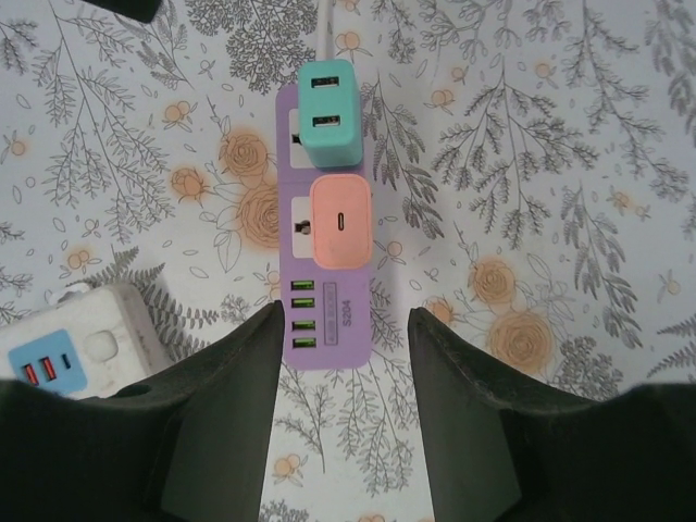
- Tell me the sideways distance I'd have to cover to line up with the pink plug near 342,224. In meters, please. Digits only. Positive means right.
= -0.002
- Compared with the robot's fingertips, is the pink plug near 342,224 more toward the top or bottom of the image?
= top
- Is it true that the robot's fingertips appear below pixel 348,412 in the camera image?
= no
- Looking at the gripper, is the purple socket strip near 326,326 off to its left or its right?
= left
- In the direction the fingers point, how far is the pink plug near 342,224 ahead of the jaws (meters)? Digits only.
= 0.054
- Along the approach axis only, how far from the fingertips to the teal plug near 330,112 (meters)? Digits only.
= 0.091
